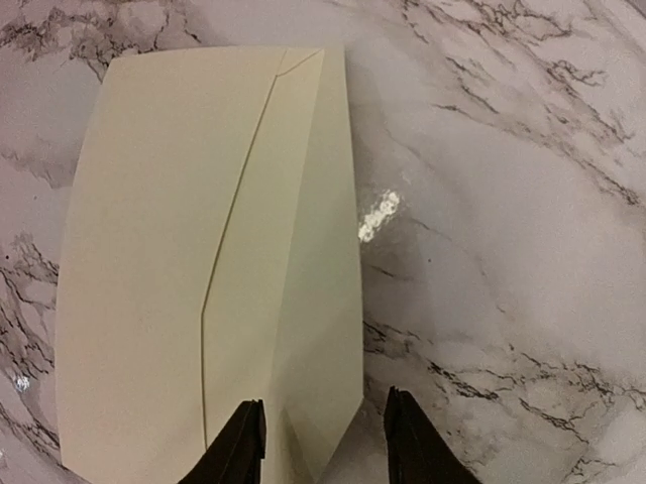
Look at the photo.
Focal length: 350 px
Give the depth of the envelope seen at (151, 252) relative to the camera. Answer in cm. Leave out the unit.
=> 12.8
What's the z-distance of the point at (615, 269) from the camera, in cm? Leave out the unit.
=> 10.3
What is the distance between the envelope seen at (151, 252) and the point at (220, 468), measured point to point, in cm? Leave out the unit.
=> 9.2
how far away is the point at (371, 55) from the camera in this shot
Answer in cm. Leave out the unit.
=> 12.3
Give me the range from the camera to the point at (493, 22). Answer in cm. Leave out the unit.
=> 11.8
